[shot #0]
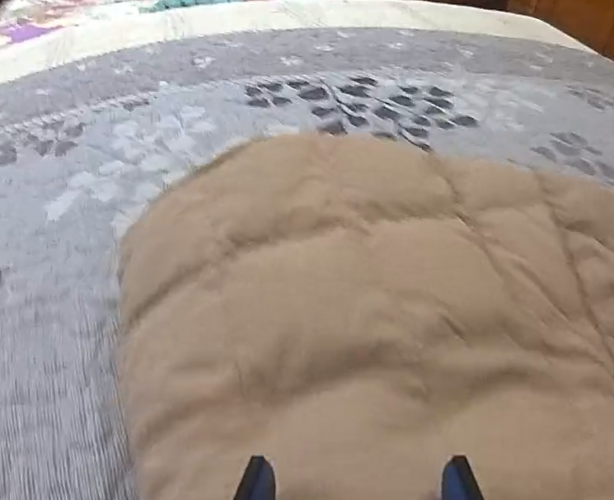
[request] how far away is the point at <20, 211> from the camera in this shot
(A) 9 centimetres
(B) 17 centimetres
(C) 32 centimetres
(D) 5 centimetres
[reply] (C)
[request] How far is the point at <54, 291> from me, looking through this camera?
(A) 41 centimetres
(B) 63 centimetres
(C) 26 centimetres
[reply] (C)
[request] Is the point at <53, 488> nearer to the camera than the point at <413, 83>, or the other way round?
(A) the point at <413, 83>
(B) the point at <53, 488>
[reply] (B)
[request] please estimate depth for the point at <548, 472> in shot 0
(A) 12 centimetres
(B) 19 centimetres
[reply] (A)
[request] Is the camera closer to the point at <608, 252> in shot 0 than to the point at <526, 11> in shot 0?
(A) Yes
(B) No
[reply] (A)
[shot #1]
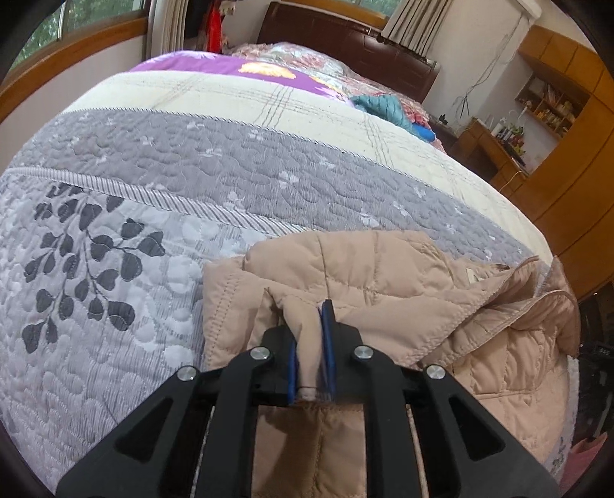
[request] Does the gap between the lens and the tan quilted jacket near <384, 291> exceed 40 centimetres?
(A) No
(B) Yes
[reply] (A)
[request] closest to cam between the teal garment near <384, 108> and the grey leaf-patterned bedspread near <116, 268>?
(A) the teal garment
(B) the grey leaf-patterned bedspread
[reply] (B)
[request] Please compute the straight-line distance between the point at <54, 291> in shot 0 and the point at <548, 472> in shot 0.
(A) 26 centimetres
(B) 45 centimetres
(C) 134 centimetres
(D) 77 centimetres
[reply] (A)
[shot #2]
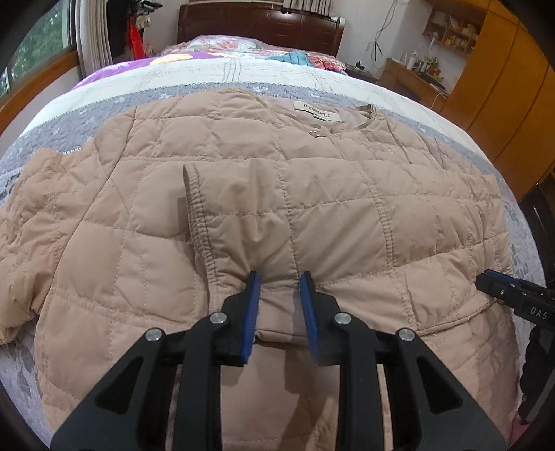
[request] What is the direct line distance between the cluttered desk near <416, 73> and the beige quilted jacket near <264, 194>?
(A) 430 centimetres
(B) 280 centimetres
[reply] (B)
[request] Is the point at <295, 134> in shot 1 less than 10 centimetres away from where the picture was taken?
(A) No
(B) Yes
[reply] (A)
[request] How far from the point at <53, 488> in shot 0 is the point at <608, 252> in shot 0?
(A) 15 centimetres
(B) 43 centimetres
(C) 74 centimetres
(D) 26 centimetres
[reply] (D)
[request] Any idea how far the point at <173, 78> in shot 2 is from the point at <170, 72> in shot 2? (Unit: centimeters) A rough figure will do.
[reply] 5 centimetres
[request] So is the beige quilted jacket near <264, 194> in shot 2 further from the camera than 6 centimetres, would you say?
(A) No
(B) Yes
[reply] (B)
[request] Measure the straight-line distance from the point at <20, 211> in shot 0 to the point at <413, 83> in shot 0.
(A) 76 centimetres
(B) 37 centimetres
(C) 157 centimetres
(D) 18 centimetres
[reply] (B)
